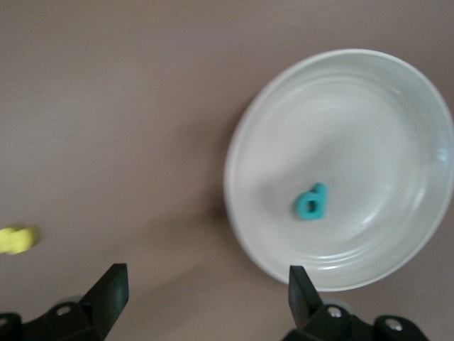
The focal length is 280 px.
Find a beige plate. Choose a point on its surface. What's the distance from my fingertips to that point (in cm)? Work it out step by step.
Where the fingertips would meet: at (210, 271), depth ≈ 16.4 cm
Beige plate: at (249, 141), depth ≈ 21.4 cm
Ahead = object depth - fingertip depth = 21.4 - 16.4 = 5.0 cm
Right of the fingertips ≈ 2.7 cm
Down from the fingertips ≈ -8.3 cm
Total distance = √(ahead² + right² + down²) = √(5.0² + 2.7² + (-8.3)²) = 10.1 cm
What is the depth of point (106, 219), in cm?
22.7
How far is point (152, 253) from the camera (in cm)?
23.8
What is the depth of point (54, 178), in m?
0.216
